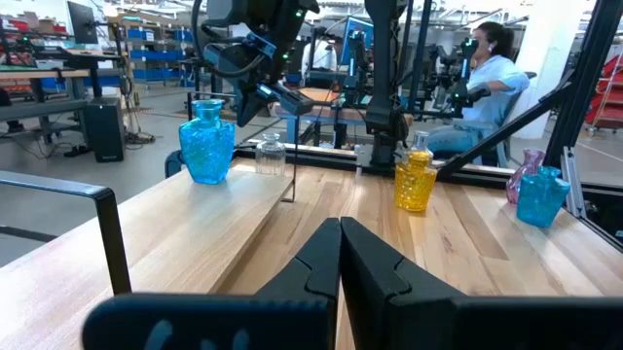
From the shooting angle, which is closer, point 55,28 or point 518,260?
point 518,260

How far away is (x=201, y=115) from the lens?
0.486 m

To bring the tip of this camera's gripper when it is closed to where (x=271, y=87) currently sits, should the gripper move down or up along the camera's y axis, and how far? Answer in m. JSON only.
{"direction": "up", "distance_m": 0.149}

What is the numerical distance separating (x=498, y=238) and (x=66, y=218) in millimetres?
2554

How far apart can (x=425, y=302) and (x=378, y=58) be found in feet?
2.189

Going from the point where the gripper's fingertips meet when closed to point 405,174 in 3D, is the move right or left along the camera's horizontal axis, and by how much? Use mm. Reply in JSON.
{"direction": "right", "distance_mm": 155}

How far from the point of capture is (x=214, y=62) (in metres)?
0.422

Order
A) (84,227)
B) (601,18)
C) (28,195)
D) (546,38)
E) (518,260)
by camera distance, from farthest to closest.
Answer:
(546,38), (28,195), (601,18), (518,260), (84,227)

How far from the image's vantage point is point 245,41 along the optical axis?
428 mm

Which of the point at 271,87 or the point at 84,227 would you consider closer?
the point at 84,227

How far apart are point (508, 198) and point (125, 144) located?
3965 millimetres

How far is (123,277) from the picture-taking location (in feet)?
0.541

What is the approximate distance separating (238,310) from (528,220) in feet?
2.153

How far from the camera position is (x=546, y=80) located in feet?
12.258

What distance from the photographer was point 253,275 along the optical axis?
37.5 centimetres

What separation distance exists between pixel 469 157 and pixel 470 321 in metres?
0.744

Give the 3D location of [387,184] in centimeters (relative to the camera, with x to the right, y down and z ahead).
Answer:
(16.5, 1.4, 69.8)

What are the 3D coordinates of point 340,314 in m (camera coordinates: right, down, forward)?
(0.028, 0.141, 0.325)

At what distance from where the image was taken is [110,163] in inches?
121.56

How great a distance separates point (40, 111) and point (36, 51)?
2.243 ft

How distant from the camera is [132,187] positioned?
2.599m

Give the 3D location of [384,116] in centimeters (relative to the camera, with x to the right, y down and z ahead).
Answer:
(15.5, -13.4, 68.5)

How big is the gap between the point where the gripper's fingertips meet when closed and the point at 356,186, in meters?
0.570

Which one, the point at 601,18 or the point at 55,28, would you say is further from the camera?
the point at 55,28

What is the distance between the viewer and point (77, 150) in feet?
10.923

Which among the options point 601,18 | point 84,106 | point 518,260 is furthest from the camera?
point 84,106

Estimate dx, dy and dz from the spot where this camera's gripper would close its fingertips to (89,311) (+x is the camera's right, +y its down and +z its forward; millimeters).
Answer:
(-189, 88, 139)
